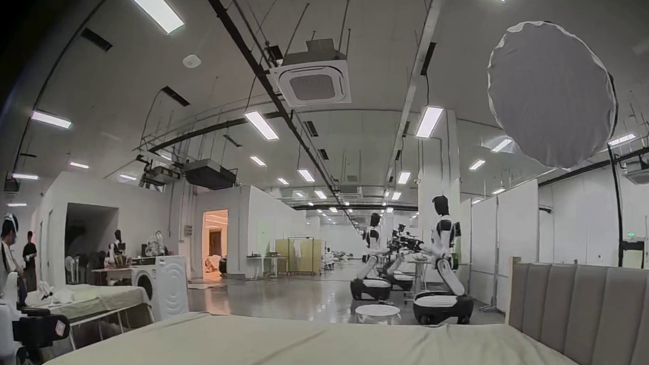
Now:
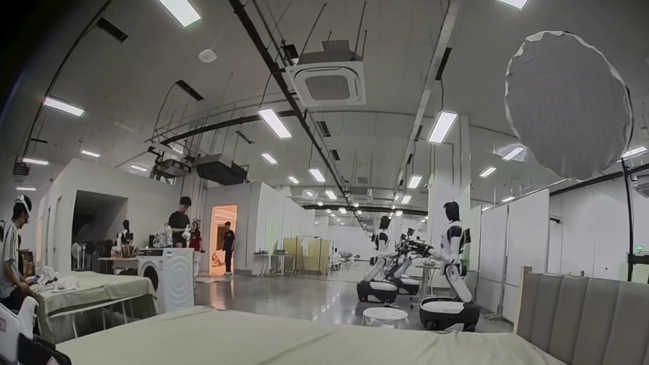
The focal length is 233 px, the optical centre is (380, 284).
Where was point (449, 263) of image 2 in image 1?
[440, 257]
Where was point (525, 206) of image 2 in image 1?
[514, 197]
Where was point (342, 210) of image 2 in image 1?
[333, 209]
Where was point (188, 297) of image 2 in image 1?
[182, 304]
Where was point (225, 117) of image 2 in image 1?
[212, 121]
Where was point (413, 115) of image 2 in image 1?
[400, 112]
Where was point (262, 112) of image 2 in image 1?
[248, 115]
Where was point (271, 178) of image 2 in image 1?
[260, 181]
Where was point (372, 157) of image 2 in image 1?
[361, 155]
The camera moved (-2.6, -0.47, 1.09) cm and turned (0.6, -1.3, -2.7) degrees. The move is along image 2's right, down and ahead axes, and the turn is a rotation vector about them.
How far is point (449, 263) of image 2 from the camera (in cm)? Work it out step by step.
Same point in image 1: (440, 257)
Lens distortion: small
Corrected for the turn = (440, 257) rotated by (-0.6, 1.3, 2.7) degrees = (447, 262)
Disparity in x = 447 - 449 = -2 px, too small to triangulate
Estimated depth ≈ 252.6 cm
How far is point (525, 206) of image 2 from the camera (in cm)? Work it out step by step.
Same point in image 1: (514, 197)
Lens distortion: too large to triangulate
Estimated depth ≈ 260.3 cm
